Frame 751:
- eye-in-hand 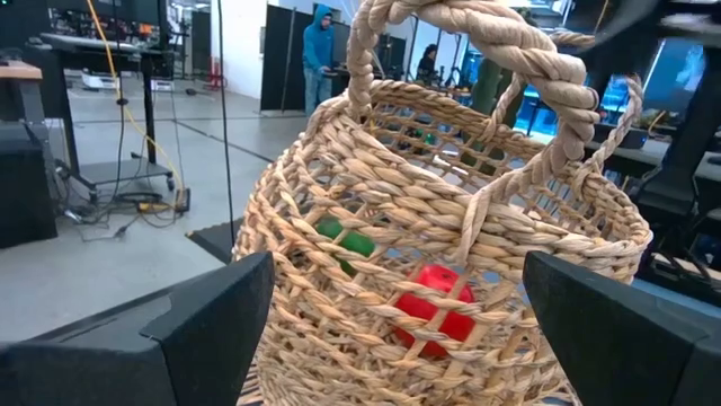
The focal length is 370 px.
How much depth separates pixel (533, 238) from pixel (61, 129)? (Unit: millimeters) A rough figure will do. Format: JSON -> {"answer_mm": 2430}
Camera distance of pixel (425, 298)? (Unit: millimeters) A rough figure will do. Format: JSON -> {"answer_mm": 195}
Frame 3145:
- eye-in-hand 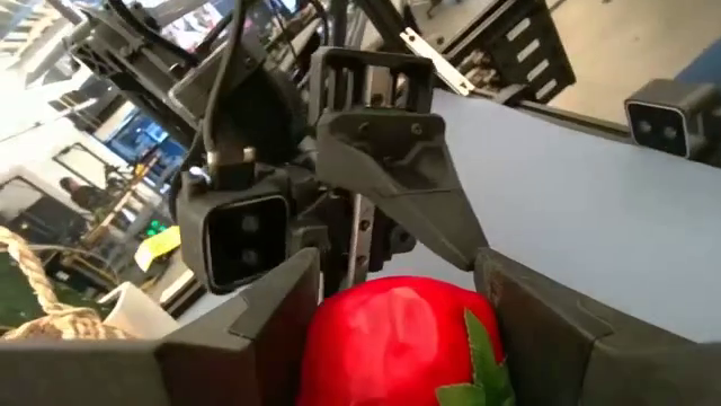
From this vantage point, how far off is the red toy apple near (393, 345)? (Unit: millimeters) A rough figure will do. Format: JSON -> {"answer_mm": 81}
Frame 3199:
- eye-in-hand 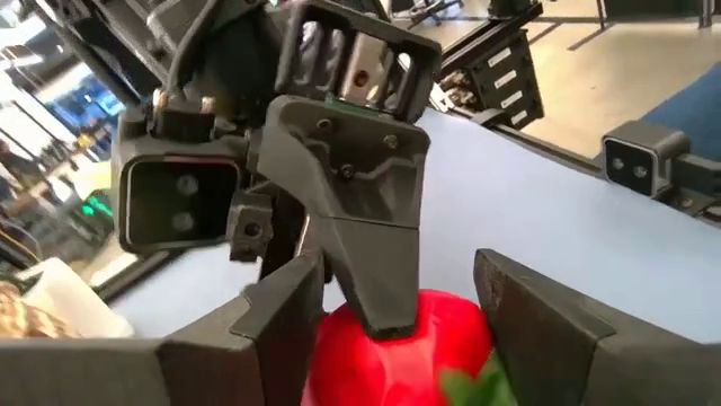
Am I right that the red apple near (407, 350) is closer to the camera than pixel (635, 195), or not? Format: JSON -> {"answer": true}
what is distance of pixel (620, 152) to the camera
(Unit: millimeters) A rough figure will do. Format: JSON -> {"answer_mm": 272}
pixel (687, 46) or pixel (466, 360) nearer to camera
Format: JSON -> {"answer": "pixel (466, 360)"}
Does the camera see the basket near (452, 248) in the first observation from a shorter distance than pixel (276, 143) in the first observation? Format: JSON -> {"answer": true}
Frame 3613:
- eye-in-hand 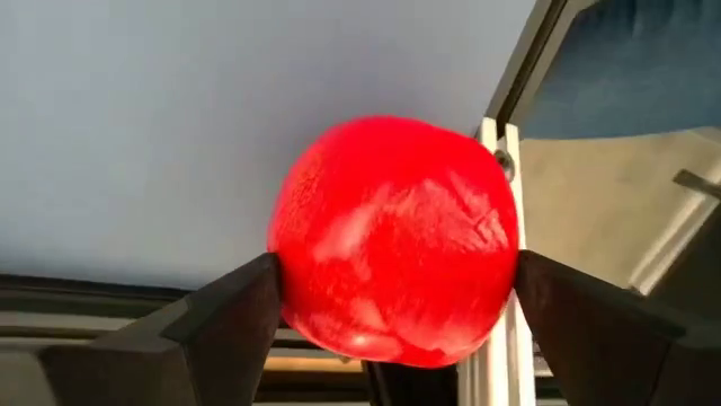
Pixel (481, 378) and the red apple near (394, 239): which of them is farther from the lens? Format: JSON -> {"answer": "pixel (481, 378)"}
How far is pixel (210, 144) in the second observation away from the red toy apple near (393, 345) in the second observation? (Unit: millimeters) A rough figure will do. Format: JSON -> {"answer_mm": 161}
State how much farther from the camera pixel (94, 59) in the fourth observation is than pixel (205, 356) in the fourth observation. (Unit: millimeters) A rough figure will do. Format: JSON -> {"answer_mm": 46}
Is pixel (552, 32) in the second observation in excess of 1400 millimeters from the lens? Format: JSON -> {"answer": false}
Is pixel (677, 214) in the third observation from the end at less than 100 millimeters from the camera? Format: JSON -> {"answer": false}
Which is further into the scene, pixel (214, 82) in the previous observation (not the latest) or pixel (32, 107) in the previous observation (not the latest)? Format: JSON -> {"answer": "pixel (32, 107) in the previous observation (not the latest)"}
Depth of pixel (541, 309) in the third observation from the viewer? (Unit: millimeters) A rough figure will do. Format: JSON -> {"answer_mm": 72}
